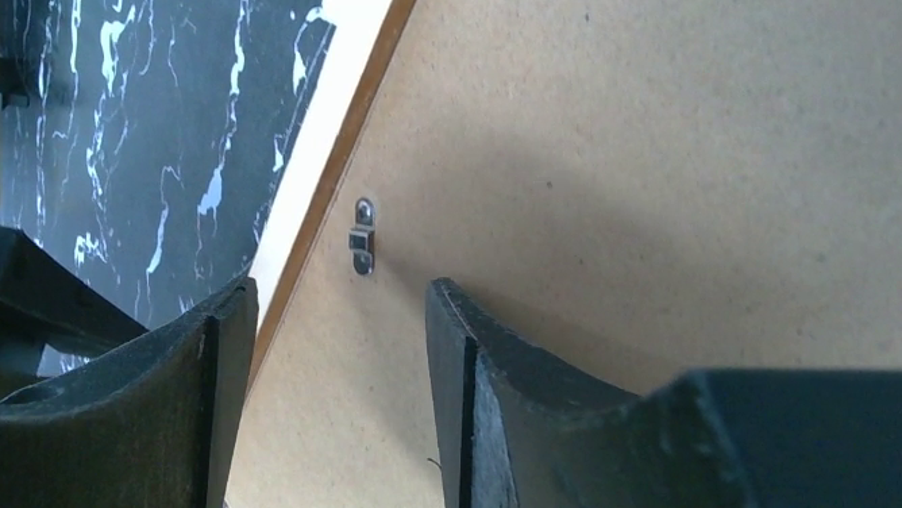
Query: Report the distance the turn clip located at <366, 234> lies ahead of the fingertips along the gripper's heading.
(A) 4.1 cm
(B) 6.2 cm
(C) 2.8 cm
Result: C
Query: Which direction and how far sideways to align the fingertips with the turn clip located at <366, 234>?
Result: Right: 0.8 cm
